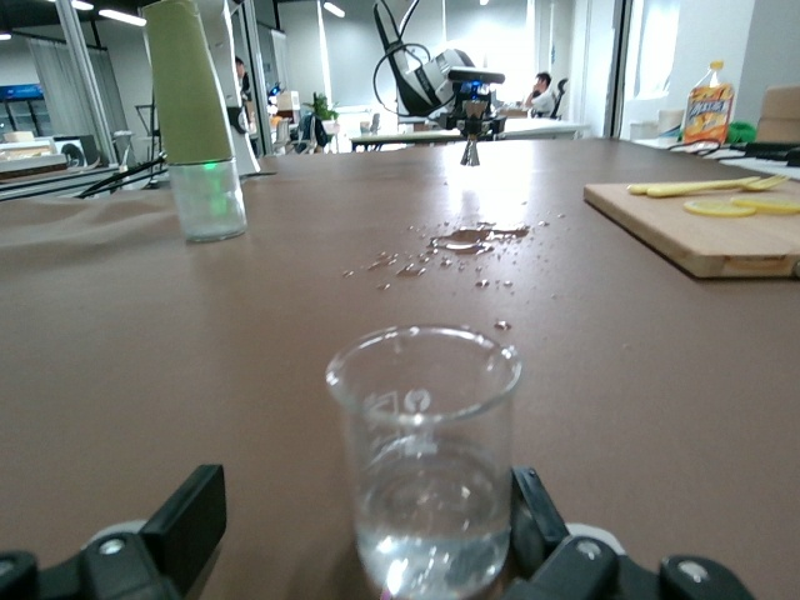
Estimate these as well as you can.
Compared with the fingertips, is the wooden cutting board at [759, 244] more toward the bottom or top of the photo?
The wooden cutting board at [759, 244] is closer to the top edge than the fingertips.
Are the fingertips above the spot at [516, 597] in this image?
Yes.
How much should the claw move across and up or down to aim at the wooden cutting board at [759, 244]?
In the plane normal to the approach direction, the tool must move to align with the wooden cutting board by 26.9 cm to the right and 8.0 cm up.
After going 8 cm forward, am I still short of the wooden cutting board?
Yes.
